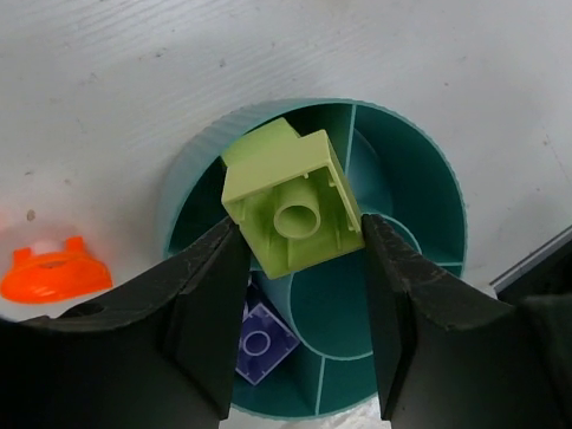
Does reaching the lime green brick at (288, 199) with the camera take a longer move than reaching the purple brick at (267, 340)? no
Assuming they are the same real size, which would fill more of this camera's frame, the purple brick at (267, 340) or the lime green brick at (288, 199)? the lime green brick
